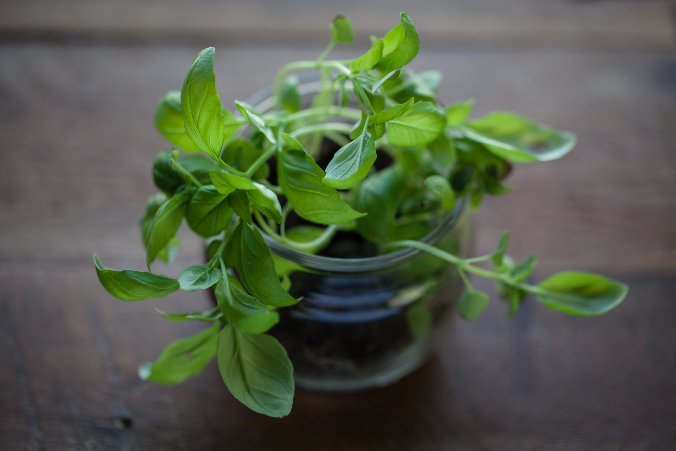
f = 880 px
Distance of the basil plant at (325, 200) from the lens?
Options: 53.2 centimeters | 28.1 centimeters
28.1 centimeters
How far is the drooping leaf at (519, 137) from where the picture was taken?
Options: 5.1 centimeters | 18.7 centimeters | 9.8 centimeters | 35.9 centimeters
35.9 centimeters
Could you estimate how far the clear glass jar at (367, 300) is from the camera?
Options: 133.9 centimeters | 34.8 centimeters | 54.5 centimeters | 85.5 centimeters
34.8 centimeters
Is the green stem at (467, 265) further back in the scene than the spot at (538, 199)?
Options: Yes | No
No
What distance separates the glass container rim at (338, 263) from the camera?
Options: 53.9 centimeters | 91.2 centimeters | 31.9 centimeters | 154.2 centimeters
31.9 centimeters
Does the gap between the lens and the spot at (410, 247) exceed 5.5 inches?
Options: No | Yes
Yes
